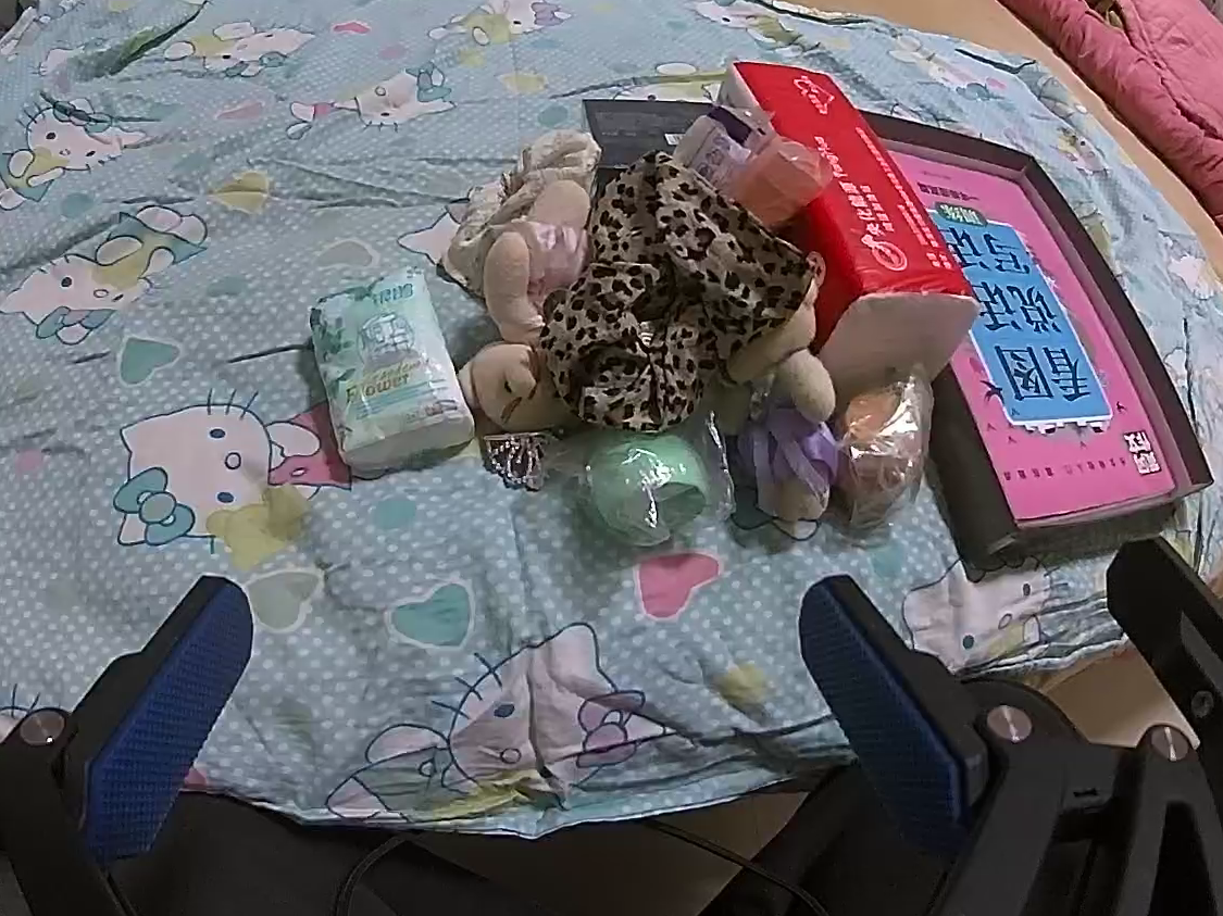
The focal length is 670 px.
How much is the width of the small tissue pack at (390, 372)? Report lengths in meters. 0.053
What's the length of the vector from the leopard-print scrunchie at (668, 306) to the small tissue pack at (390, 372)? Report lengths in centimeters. 11.1
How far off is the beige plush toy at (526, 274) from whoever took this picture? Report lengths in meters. 0.264
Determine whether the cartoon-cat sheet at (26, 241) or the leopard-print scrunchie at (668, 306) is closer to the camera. leopard-print scrunchie
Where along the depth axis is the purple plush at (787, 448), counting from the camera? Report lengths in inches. 9.4
